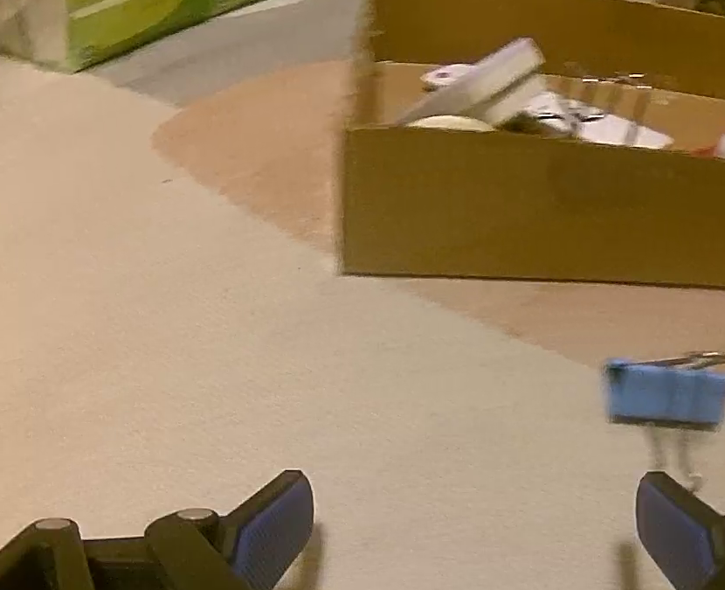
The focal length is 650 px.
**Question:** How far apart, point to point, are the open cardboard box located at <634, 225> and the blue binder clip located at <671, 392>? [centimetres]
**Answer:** 7.0

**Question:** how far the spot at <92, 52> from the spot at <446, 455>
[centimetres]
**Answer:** 38.1

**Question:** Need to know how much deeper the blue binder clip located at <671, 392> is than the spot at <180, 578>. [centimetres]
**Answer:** 11.4

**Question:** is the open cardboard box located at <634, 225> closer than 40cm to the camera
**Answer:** Yes

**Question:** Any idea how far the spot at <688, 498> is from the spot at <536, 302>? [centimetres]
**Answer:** 14.1

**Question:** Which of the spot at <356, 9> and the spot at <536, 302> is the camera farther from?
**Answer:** spot at <356, 9>

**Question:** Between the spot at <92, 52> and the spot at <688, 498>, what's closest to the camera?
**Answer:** spot at <688, 498>

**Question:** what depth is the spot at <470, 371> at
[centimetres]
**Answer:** 22.1

